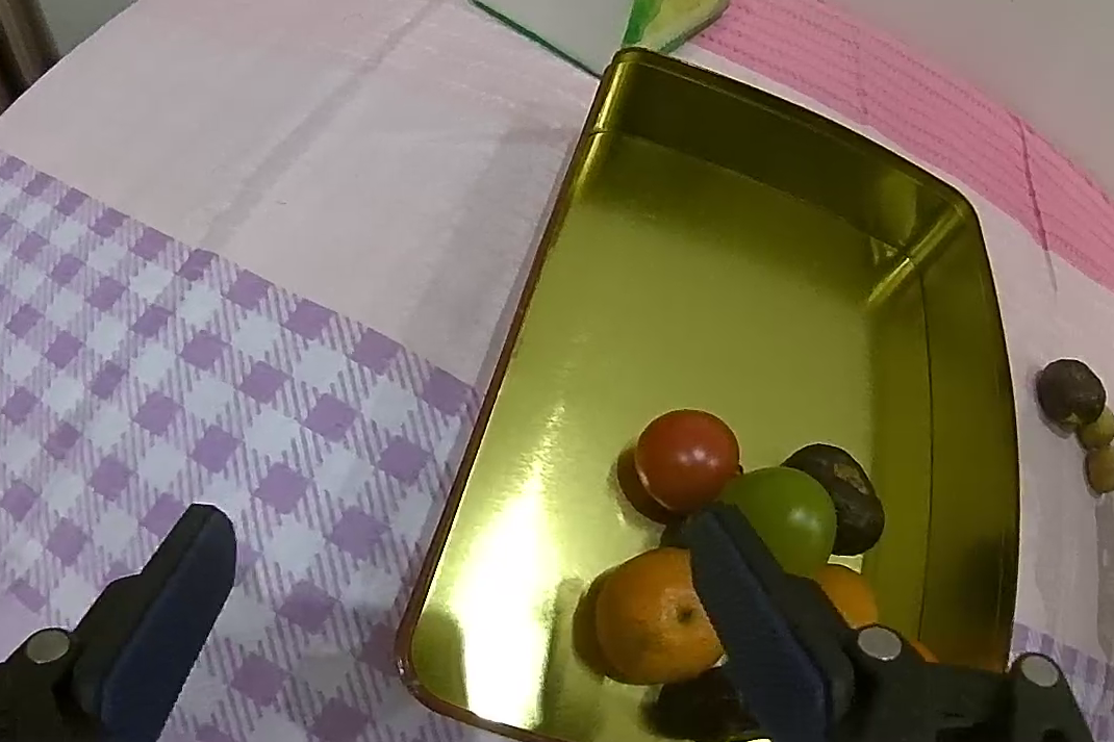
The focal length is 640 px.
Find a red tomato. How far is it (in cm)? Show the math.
Position in the image: (684, 454)
Endpoints: (651, 498), (717, 418)
Apparent size = √((717 - 651)² + (498 - 418)²) = 104 px
Real size ≈ 3.0 cm
Distance = focal length · real size / apparent size = 640 · 3.0 / 104 = 18.5 cm
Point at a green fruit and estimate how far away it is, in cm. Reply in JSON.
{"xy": [782, 501], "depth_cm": 14.7}
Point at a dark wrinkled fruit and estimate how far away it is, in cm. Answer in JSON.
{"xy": [852, 491], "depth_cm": 16.6}
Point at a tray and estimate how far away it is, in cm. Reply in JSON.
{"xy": [736, 256], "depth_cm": 24.0}
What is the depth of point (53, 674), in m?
0.061
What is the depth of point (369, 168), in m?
0.248
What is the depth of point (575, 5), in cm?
27.2
